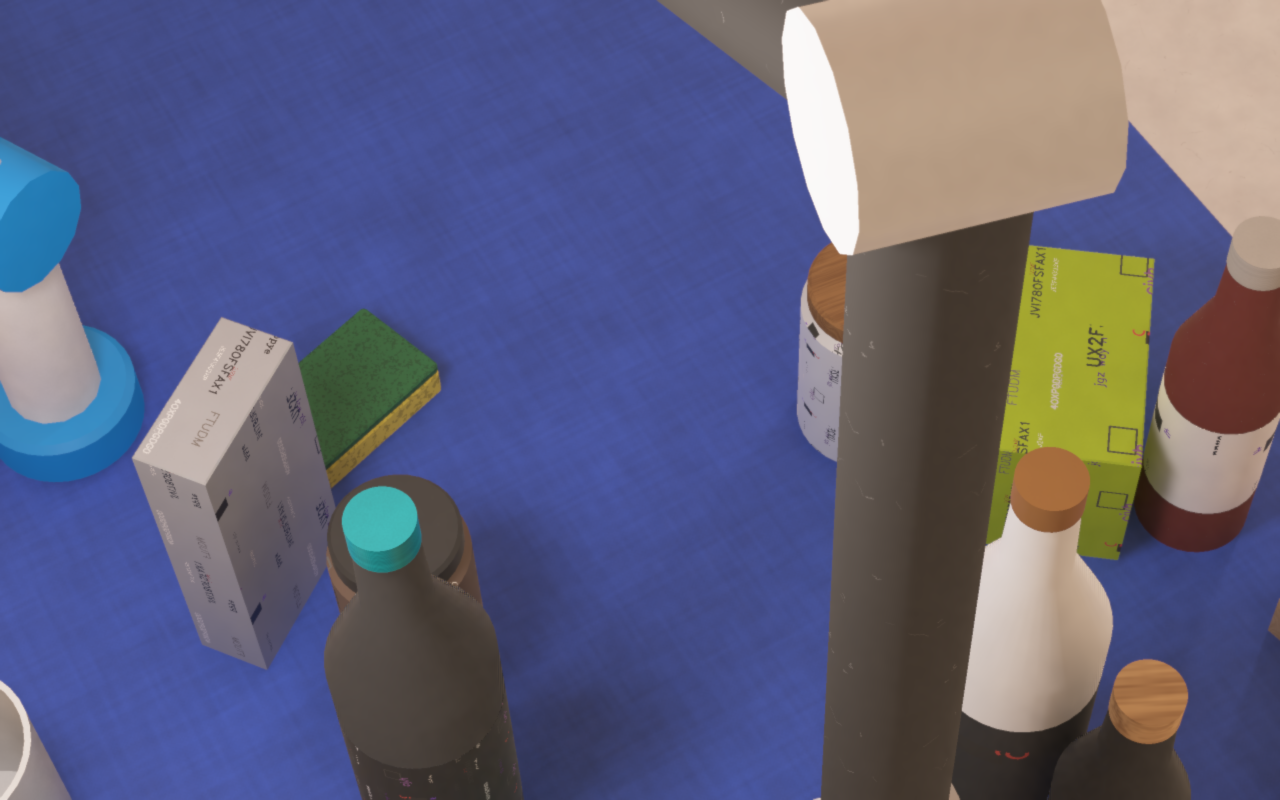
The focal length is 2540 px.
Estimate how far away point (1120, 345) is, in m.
1.292
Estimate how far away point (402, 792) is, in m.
1.137
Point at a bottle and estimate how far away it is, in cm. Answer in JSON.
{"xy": [416, 669], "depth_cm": 106.6}
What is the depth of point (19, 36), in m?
1.557
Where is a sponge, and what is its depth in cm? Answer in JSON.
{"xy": [363, 389], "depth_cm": 137.5}
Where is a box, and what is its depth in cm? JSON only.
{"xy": [1080, 383], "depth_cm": 128.0}
